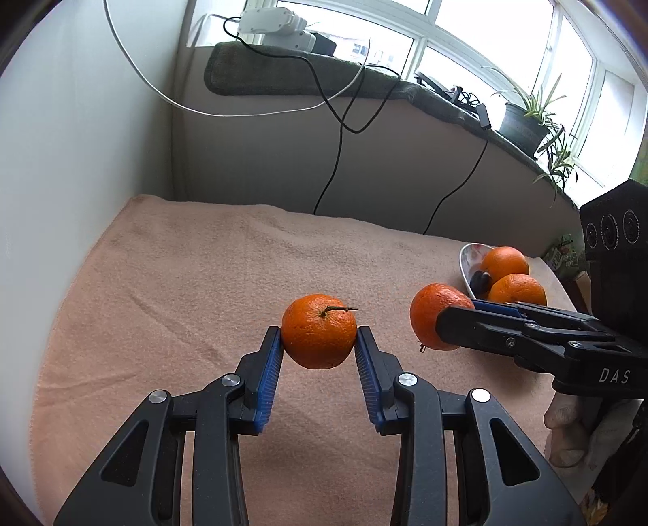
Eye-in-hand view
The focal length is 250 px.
Q1. Give me the width of the stemmed mandarin, please. Report lengths in centimetres. Answer in a sentence.
A1. I'd say 3.4 centimetres.

Q2. The stemmed mandarin or the pink blanket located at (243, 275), which one's closer? Tell me briefly.
A2. The stemmed mandarin, it seems.

